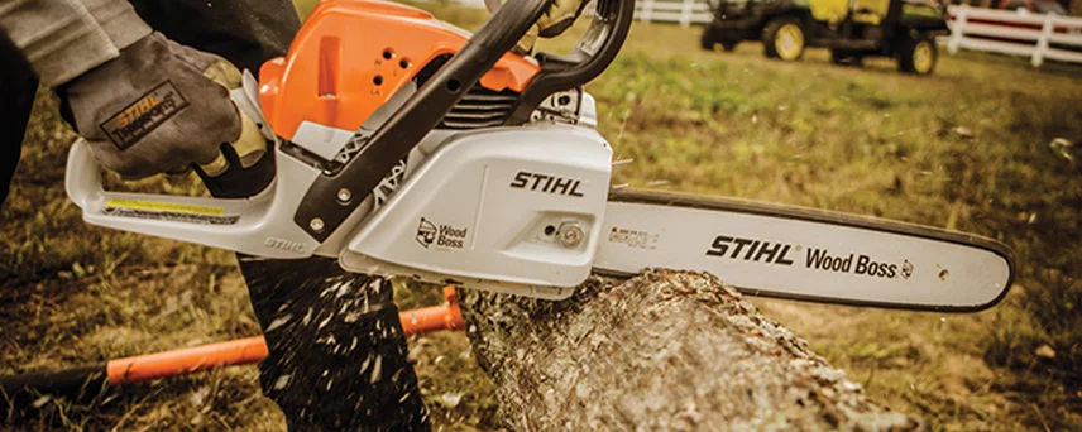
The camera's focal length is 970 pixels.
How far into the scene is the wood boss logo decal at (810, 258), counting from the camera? 0.883 m
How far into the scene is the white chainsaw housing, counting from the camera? 0.735 m
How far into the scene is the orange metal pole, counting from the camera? 1.012 m
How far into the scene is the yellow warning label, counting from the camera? 0.742 m
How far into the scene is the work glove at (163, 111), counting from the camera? 0.686 m
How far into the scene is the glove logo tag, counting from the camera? 0.680 m
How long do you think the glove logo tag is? 0.059 m
